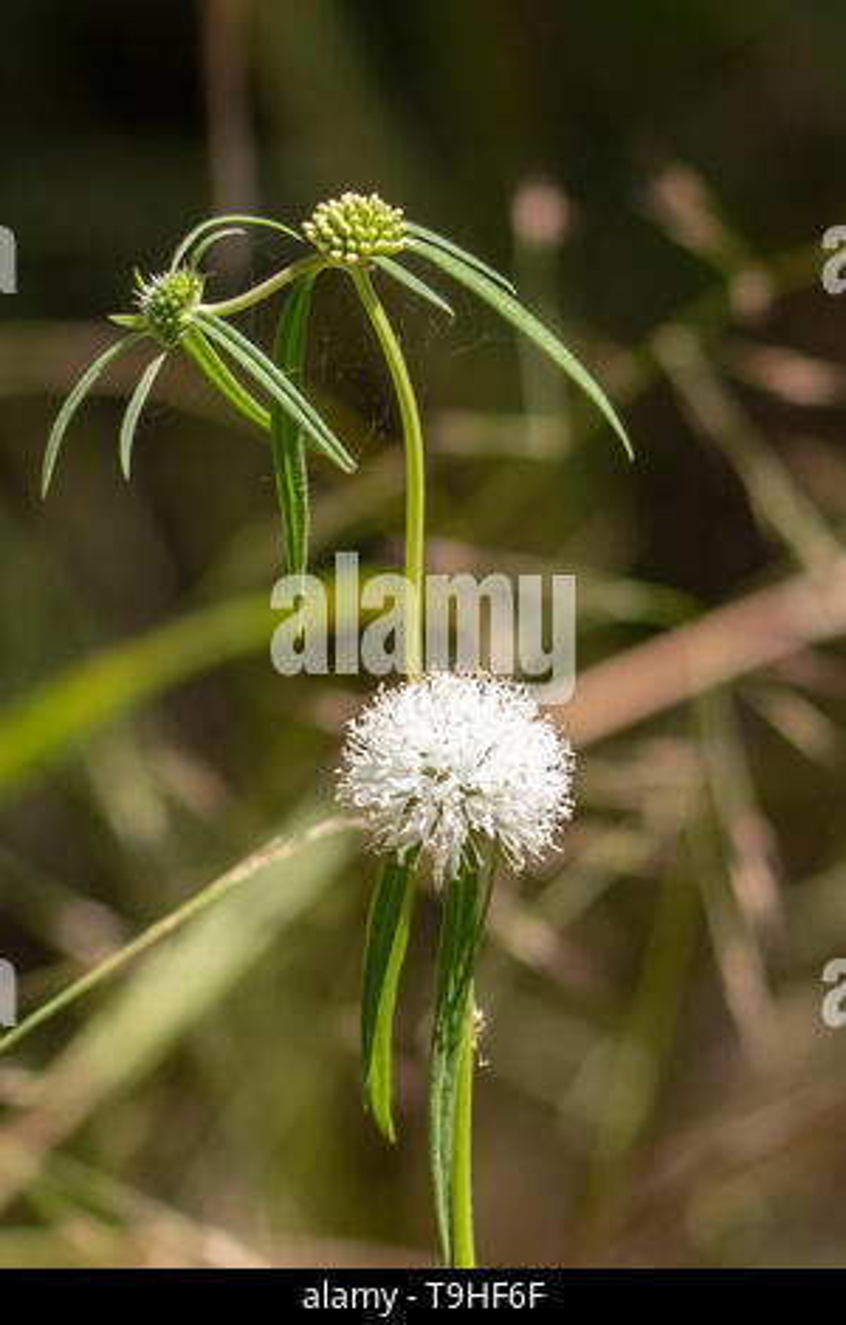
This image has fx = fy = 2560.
How wide does the flower head florets at x=458, y=771 measure? Report lengths in millimeters.
Answer:
14 mm
How wide is the curved stem at x=410, y=466 where the fingers would close on it? Report lengths in millimeters.
Answer:
1 mm
How far is the curved stem at x=410, y=466 from where the picture was taken? Report lengths in millimeters.
Answer:
153 mm
